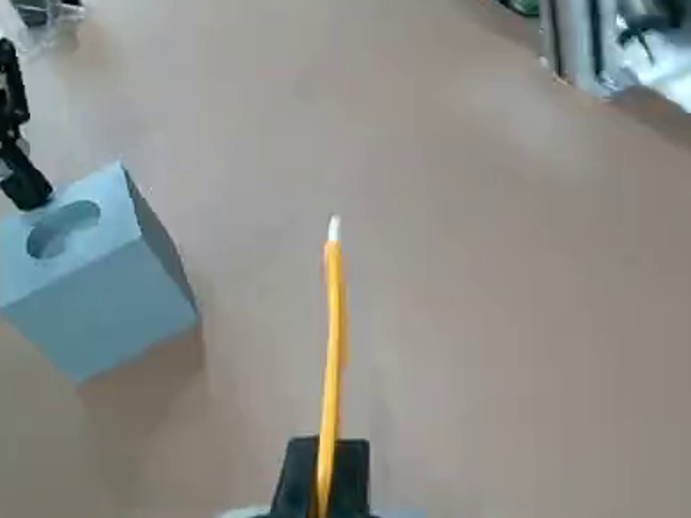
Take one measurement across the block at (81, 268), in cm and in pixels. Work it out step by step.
Actual size ≈ 10.9 cm
Opposite edges: (49, 203), (127, 360)
Apparent size = √((127 − 49)² + (360 − 203)²) = 175 px
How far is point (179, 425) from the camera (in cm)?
38.3
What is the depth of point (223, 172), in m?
0.549
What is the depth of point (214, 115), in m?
0.618
